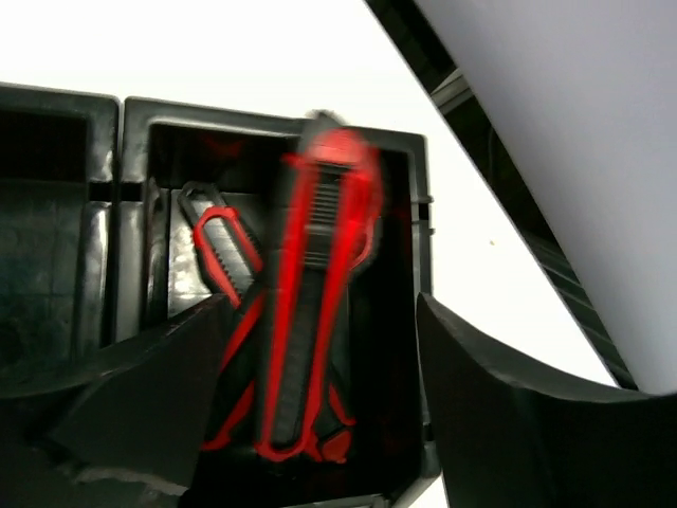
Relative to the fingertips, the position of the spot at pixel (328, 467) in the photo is lower.
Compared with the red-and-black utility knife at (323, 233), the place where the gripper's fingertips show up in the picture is lower.
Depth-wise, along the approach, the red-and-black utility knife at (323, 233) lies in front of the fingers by 2.5 centimetres.
